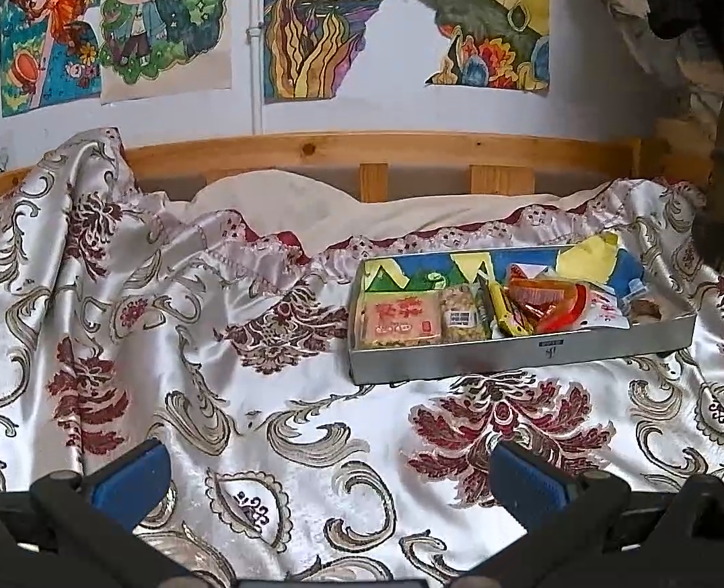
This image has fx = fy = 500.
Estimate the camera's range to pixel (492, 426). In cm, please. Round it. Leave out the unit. 37
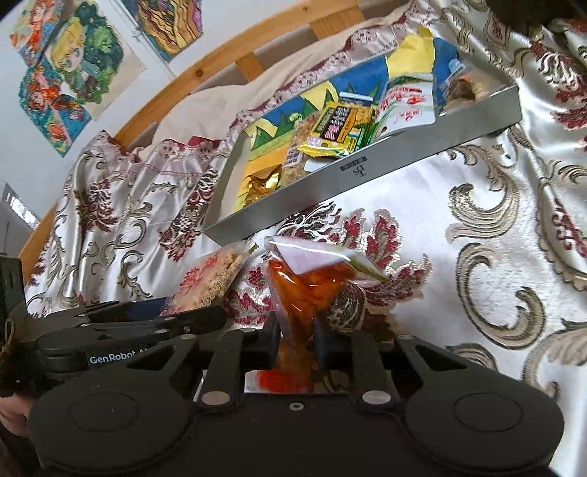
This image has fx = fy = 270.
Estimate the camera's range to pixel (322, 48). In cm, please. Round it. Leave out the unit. 42
